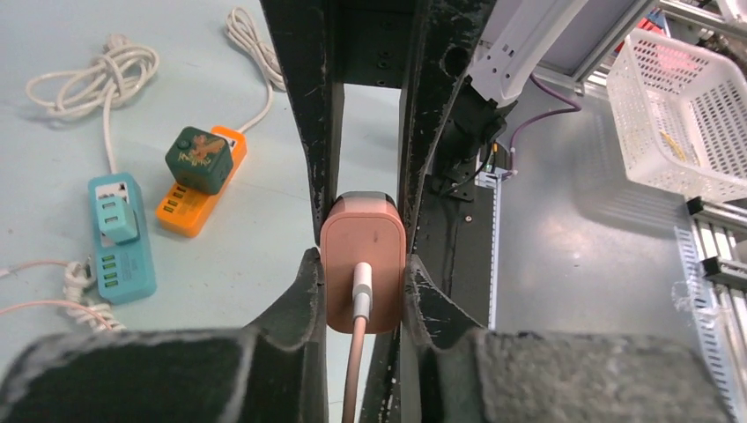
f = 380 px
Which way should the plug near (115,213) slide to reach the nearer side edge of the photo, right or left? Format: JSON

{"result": "left"}

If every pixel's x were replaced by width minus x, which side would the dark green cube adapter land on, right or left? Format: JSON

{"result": "right"}

